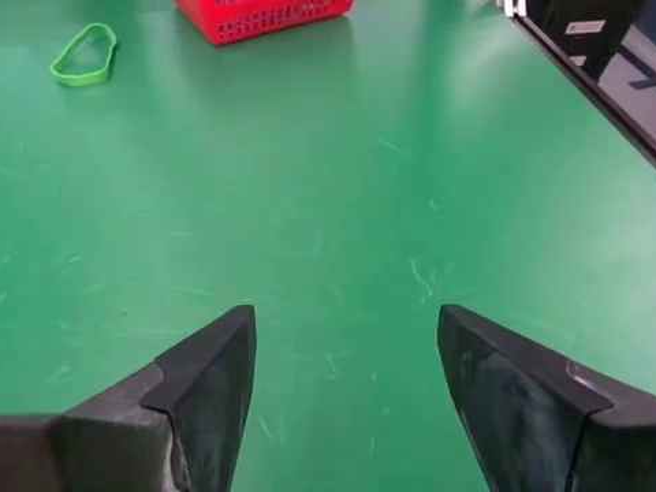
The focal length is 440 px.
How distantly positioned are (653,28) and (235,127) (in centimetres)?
240.1

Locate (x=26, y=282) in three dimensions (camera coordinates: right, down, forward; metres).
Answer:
(-0.137, 0.016, 0.192)

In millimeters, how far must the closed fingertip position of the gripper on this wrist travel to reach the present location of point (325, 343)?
77

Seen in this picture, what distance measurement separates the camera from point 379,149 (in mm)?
265

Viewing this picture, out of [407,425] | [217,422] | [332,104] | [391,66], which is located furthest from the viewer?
[391,66]

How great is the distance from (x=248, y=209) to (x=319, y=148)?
2.50 inches

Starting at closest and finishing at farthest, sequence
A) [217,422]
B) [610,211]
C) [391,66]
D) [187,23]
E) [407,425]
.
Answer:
[217,422] < [407,425] < [610,211] < [391,66] < [187,23]

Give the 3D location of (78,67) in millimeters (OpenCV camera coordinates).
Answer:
(-178, -127, 306)

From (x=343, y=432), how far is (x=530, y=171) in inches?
7.28

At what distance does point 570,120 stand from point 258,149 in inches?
7.98

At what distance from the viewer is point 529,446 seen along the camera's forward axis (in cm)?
7.2

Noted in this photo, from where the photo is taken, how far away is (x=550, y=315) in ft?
0.654

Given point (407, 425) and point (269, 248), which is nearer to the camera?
point (407, 425)

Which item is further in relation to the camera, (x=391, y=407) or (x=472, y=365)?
(x=391, y=407)

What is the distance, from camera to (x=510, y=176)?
256 millimetres

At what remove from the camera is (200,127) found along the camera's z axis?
0.269 metres

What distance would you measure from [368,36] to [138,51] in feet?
0.581

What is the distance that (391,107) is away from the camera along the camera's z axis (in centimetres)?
29.4

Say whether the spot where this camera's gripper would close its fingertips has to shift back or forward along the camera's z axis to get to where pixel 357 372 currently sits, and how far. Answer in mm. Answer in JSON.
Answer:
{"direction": "forward", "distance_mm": 67}

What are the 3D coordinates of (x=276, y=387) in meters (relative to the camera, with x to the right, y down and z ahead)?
(-0.020, 0.055, 0.170)

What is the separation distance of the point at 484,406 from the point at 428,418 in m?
0.089

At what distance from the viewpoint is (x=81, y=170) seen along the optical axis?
24.0cm

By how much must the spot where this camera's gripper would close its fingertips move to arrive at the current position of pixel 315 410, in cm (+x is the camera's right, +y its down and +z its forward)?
(-1.0, 4.2, 5.6)

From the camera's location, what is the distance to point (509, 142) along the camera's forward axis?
27.6 cm

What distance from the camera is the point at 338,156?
259 mm

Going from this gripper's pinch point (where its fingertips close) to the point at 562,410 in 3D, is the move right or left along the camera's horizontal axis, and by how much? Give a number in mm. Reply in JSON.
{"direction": "right", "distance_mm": 28}

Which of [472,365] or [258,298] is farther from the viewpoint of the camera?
[258,298]
